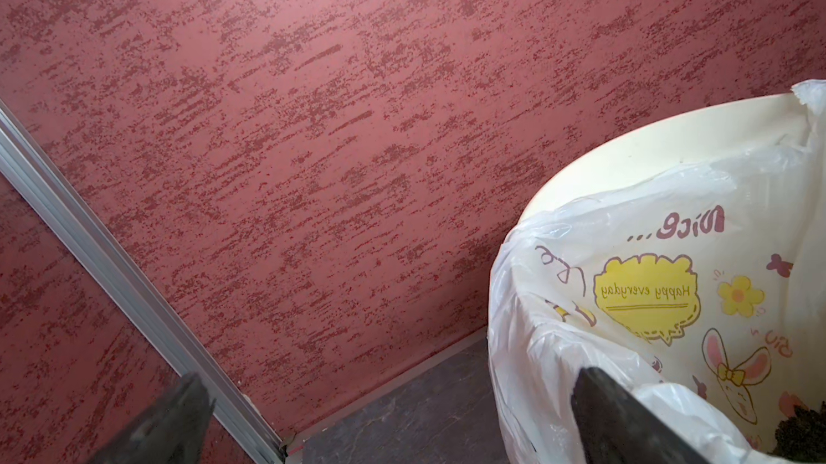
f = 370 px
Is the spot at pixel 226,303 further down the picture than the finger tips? nope
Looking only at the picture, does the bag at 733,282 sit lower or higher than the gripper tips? higher
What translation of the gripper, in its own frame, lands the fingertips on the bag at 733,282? right: 29.3 centimeters, down: 13.1 centimeters, forward: 18.4 centimeters
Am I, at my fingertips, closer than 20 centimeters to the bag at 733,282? nope
